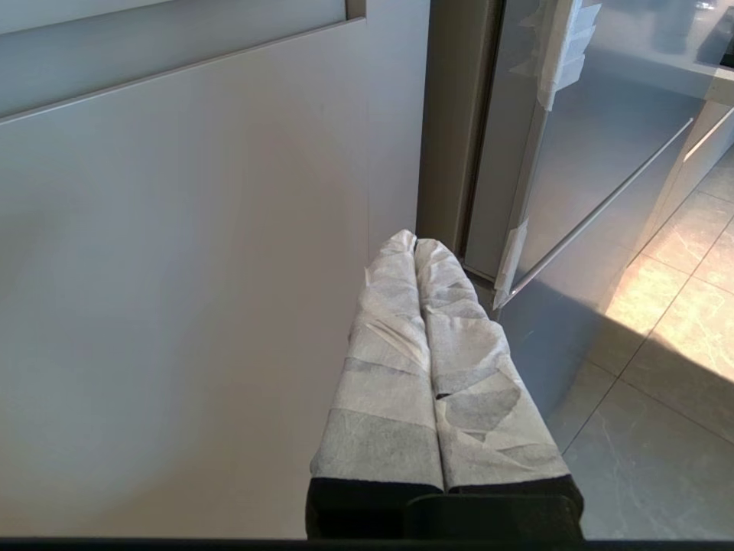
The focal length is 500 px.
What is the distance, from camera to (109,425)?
0.32 m

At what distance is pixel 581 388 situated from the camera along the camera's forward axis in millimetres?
1421

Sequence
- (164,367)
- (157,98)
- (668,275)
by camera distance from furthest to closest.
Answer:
1. (668,275)
2. (164,367)
3. (157,98)

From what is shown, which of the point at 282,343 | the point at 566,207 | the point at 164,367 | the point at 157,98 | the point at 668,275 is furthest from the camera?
the point at 668,275

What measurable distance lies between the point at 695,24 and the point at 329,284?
0.53 m

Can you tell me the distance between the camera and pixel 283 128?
0.31 metres

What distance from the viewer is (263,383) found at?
0.43 meters

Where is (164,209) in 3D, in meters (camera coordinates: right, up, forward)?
(-0.113, 0.037, 0.278)

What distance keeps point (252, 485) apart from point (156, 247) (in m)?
0.32

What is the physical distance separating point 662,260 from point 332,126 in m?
1.85

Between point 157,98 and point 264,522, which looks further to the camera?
point 264,522

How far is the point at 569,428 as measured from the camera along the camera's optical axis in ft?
4.35

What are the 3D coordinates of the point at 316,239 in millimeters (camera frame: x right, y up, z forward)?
(-39, 29, 392)

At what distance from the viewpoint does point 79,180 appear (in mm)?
237

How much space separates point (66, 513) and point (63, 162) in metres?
0.24

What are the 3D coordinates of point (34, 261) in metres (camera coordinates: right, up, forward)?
(-0.160, 0.007, 0.239)

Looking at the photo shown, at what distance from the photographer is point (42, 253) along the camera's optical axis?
0.789 feet

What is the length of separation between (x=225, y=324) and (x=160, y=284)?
0.07m

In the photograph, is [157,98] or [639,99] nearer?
[157,98]

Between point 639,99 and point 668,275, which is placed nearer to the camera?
point 639,99

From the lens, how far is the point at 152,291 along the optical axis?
0.30 m

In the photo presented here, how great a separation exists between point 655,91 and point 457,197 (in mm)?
304

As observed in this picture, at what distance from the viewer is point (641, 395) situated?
55.25 inches
